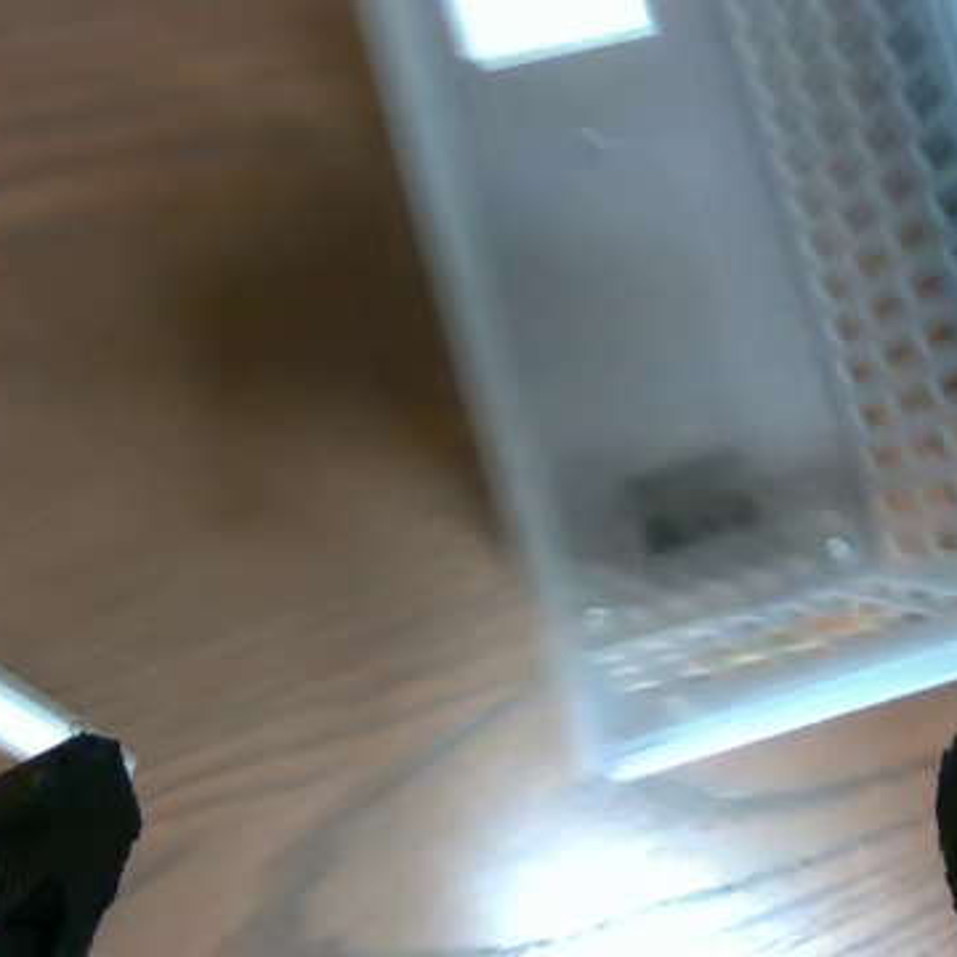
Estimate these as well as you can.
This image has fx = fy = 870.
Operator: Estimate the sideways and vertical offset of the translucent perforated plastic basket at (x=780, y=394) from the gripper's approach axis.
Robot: Right 8.0 cm; down 2.3 cm.
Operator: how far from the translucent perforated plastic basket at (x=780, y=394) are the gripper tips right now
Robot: 20.3 cm.
